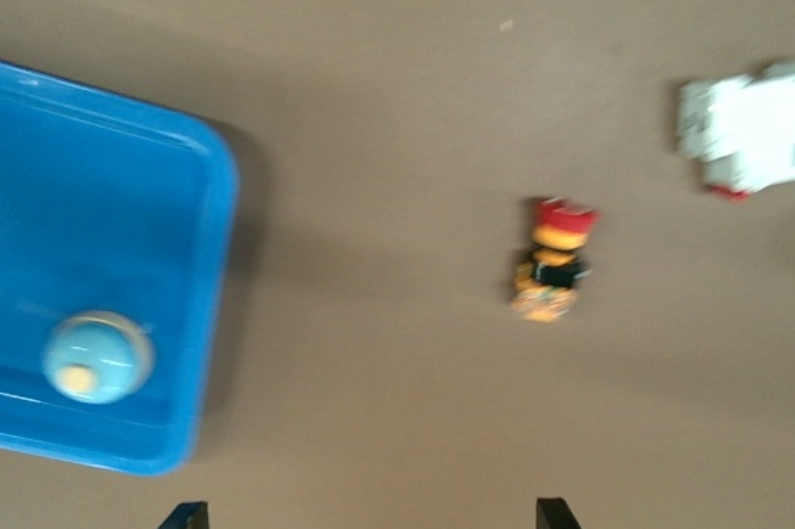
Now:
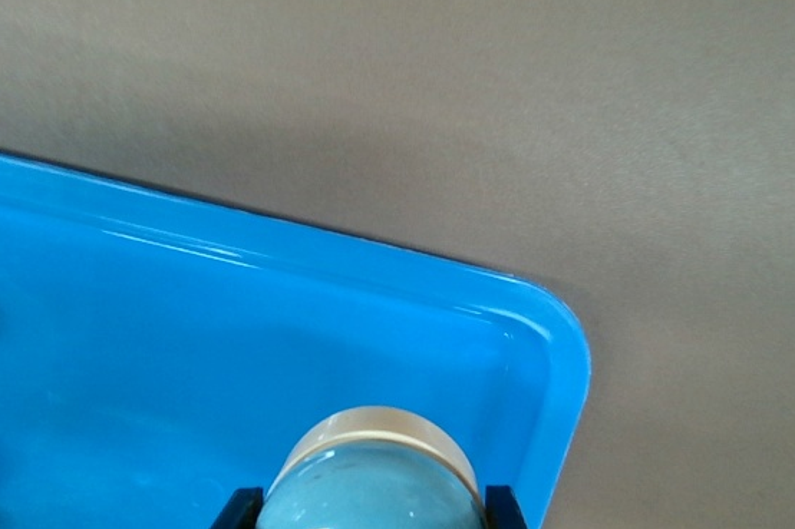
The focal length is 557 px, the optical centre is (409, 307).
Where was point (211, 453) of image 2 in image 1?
[22, 236]
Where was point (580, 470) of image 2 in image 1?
[264, 253]
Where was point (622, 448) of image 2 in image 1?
[289, 238]
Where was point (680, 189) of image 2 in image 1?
[302, 65]
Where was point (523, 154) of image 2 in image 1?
[200, 37]
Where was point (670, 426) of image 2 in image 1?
[317, 224]
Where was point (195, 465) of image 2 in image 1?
[13, 244]
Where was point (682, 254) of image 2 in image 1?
[309, 108]
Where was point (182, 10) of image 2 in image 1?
out of view
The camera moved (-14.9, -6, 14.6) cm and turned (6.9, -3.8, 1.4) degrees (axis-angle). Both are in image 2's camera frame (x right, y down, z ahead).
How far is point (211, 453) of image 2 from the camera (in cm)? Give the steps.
In image 1: (22, 236)
Lens distortion: small
With the camera's turn undone = (22, 236) rotated by (-6.9, 3.8, -1.4) degrees = (76, 314)
Disparity in y = 314 − 453 = -139 px
Pixels from centre = 314 − 307 = 7 px
Depth = (focal length × move down − pixels from centre × move ahead) / disparity = (557 × (-6) − 7 × 14.6) / (-139) = (-3342 − 102.2) / (-139) = -3444.2 / (-139) = 24.8 cm
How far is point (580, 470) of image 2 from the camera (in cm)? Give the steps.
In image 1: (264, 253)
Lens distortion: small
With the camera's turn undone = (264, 253) rotated by (-6.9, 3.8, -1.4) degrees = (303, 324)
Disparity in x = 303 − 580 = -277 px
Pixels from centre = 303 − 409 = -106 px
Depth = (focal length × move right − pixels from centre × move ahead) / disparity = (557 × (-14.9) − (-106) × 14.6) / (-277) = (-8299.3 − (-1547.6)) / (-277) = -6751.7 / (-277) = 24.4 cm
